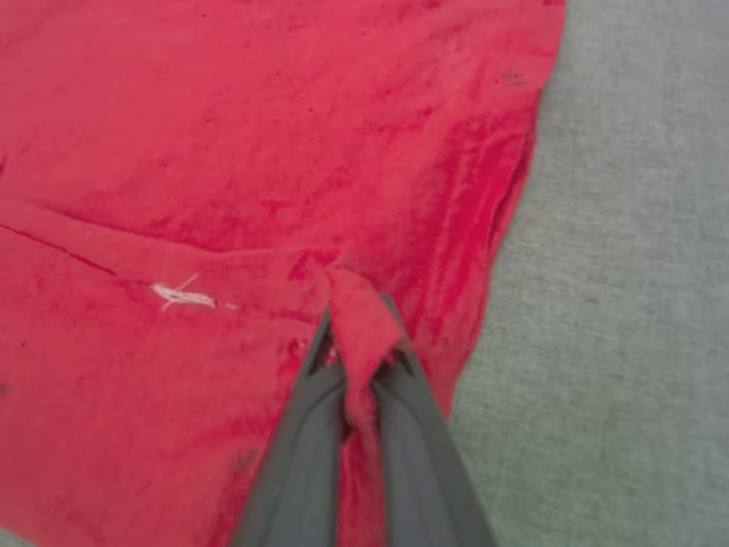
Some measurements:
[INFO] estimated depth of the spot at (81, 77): 6.9 inches.
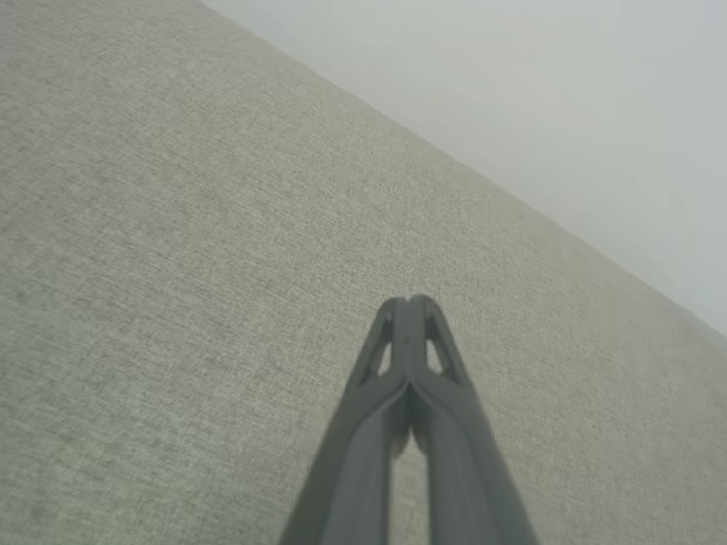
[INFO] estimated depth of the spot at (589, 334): 13.0 inches.
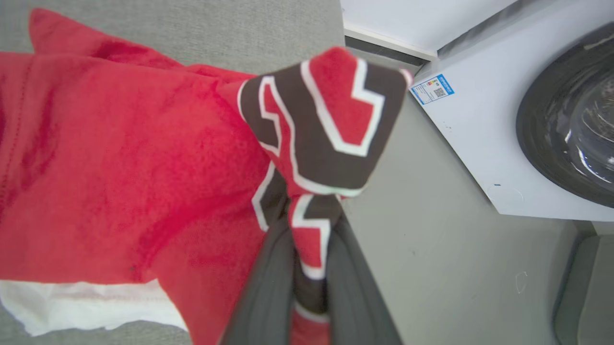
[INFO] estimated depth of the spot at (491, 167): 33.2 inches.
